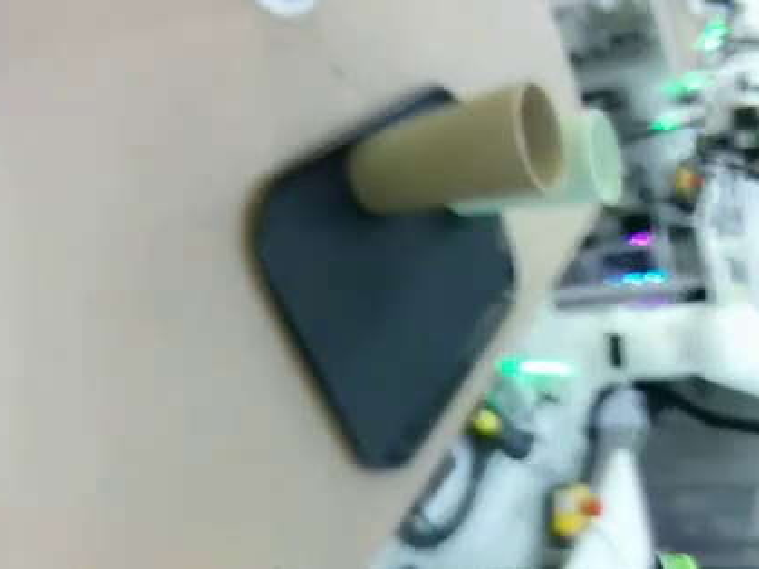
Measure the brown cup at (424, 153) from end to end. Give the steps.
Physical size ≈ 17.0 cm
Opposite edges: (350, 164), (560, 135)
Size in pixels = √((560 − 350)² + (164 − 135)²) = 212 px
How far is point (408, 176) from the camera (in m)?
0.495
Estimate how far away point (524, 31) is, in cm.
85.0
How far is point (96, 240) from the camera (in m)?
0.344
